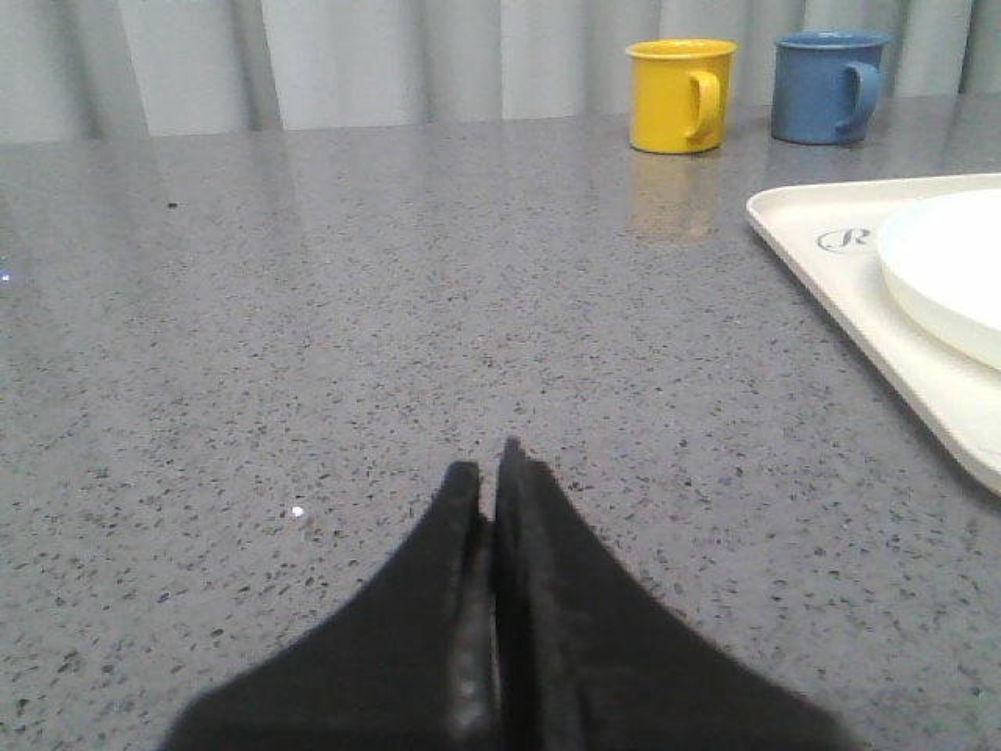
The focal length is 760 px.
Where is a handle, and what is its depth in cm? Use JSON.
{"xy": [867, 77], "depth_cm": 51.2}
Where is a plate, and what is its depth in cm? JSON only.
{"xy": [936, 243], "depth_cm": 35.2}
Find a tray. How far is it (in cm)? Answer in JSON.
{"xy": [818, 227], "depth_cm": 40.0}
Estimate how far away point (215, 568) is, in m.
0.20
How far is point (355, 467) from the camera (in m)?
0.24
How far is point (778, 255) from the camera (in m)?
0.36
